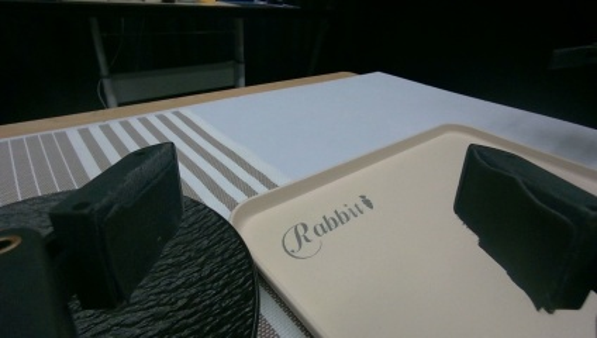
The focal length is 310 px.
Between the spot at pixel (456, 164) and the spot at pixel (176, 247), the one lying at greater depth is the spot at pixel (456, 164).
The additional distance from the camera to the spot at pixel (427, 234), beyond the spot at pixel (158, 196), is 6.7 inches.
The spot at pixel (213, 320) is at a depth of 6.1 inches.
Relative to the camera, the spot at pixel (358, 180) sits at a depth of 12.1 inches.
From where the picture was taken, the spot at pixel (66, 288) is about 2.2 inches away.
The straight-line distance between the spot at pixel (176, 247) and the spot at pixel (66, 288) is 5.9 inches.
